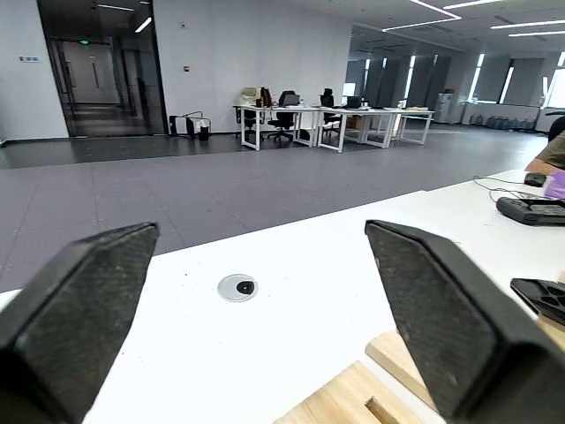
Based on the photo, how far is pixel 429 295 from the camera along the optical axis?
0.063 meters

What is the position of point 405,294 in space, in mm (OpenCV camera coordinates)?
(34, 20, 73)

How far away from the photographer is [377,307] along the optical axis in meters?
0.382

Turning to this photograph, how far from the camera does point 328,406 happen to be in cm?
23.0

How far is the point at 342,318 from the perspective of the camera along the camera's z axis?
35.9 cm

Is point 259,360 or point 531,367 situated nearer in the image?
point 531,367

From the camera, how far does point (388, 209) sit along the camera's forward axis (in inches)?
29.52

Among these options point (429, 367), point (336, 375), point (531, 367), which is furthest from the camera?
point (336, 375)

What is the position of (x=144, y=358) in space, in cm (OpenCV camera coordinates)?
(-14.6, 14.5, 28.8)

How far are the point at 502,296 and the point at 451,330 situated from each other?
12 millimetres

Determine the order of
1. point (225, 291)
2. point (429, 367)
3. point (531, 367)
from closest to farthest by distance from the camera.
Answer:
point (531, 367) < point (429, 367) < point (225, 291)

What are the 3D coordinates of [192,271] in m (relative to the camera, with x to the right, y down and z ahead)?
(-0.143, 0.078, 0.434)

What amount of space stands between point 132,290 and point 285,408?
229mm

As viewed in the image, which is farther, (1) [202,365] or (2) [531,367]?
(1) [202,365]

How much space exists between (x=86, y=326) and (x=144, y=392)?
251 millimetres

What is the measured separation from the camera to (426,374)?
0.215ft

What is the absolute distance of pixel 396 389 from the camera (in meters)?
0.267

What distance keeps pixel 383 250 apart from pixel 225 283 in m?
0.358

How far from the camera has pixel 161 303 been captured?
1.193ft

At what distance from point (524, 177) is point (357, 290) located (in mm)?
1259

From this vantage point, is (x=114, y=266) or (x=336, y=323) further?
(x=336, y=323)

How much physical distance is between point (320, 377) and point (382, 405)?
2.58 inches

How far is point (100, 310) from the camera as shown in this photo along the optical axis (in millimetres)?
66
